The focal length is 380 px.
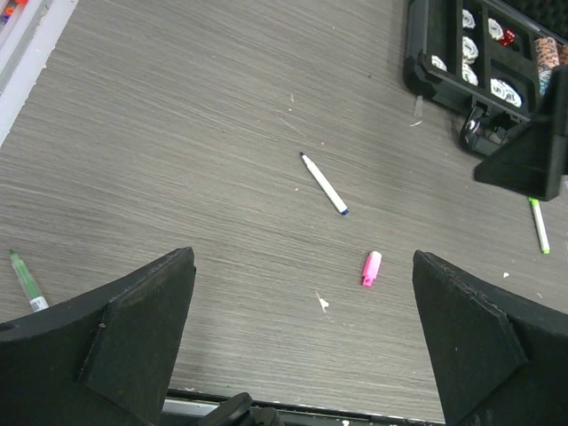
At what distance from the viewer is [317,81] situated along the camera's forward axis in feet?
1.59

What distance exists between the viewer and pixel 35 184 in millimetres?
343

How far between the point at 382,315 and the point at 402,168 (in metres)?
0.19

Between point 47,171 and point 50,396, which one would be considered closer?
point 50,396

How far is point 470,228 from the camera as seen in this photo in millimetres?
502

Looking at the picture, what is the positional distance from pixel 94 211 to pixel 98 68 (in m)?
0.15

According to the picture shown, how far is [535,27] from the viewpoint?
622mm

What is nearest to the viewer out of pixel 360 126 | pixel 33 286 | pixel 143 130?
pixel 33 286

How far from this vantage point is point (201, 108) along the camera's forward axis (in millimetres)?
419

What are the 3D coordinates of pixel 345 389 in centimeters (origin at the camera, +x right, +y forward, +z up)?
(6.2, 37.9, -17.7)

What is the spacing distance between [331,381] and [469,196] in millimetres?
318

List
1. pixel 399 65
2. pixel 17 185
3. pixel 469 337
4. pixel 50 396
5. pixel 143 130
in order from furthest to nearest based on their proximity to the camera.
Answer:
pixel 399 65, pixel 143 130, pixel 17 185, pixel 469 337, pixel 50 396

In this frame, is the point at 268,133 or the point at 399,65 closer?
the point at 268,133

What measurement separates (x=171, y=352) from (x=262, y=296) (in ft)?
0.83

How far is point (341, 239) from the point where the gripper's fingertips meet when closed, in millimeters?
286

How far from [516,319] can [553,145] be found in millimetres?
255

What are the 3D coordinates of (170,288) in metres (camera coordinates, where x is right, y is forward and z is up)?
(-0.037, 0.128, -0.025)

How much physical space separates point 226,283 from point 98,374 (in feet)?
0.95

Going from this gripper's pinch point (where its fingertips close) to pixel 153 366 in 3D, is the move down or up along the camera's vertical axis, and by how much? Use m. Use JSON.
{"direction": "down", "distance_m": 0.026}

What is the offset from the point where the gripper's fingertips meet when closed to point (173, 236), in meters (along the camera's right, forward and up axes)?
(-0.111, 0.219, -0.003)

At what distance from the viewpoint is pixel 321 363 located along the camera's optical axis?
0.38 meters

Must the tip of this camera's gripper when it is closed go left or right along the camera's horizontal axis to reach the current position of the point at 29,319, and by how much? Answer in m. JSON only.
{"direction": "left", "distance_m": 0.061}

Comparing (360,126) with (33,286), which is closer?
(33,286)

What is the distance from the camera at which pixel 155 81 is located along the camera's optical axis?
41.0 centimetres

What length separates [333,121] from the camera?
0.48m

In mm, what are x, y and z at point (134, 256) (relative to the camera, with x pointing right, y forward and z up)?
(-133, 351, -39)

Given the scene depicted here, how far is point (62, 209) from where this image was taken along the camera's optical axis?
1.127 ft
